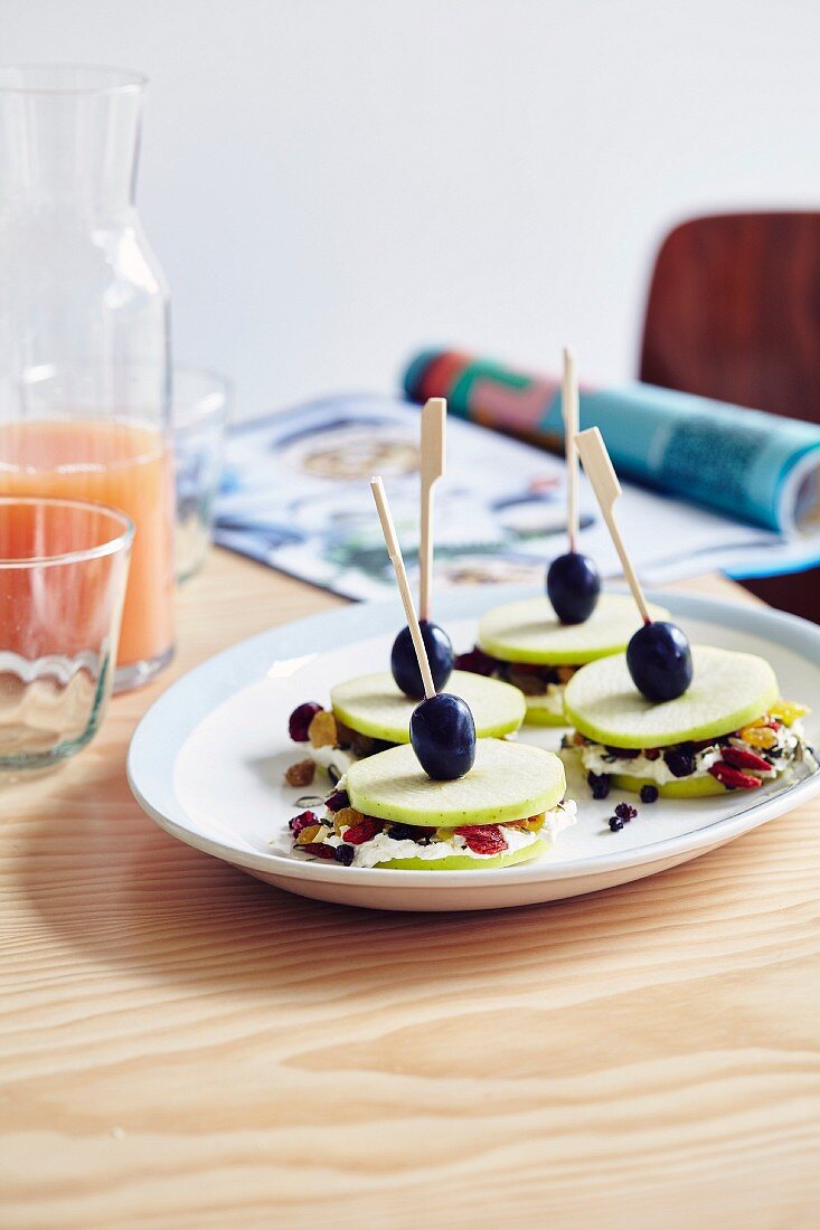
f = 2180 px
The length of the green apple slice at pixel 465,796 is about 6.6 centimeters.
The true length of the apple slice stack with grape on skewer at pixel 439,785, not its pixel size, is 12.0 centimeters.
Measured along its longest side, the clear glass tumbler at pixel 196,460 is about 8.9 centimeters.
